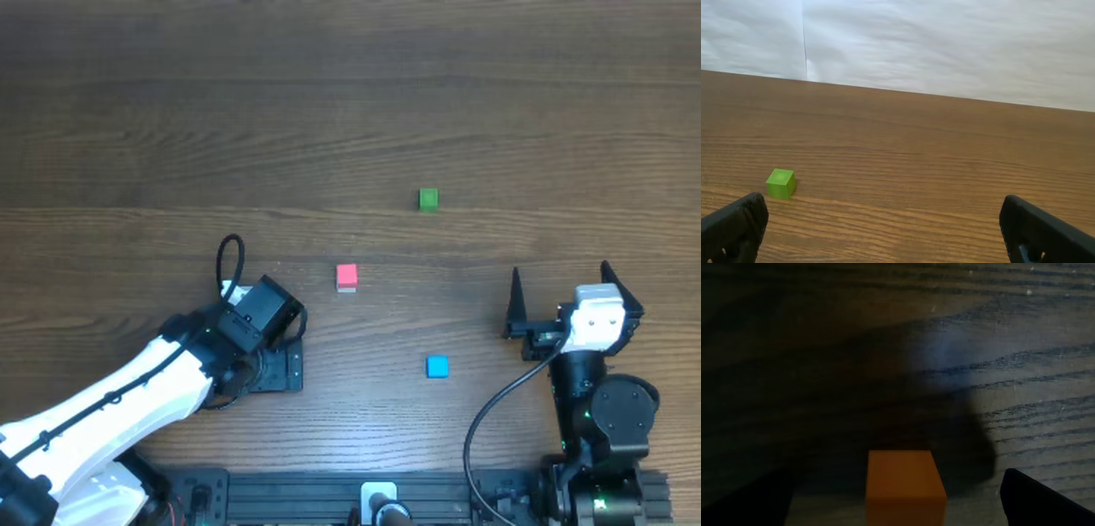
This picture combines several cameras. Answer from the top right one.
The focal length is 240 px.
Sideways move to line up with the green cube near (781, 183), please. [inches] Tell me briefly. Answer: Just about 5.3 in to the left.
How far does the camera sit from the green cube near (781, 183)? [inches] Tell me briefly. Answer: About 11.5 in.
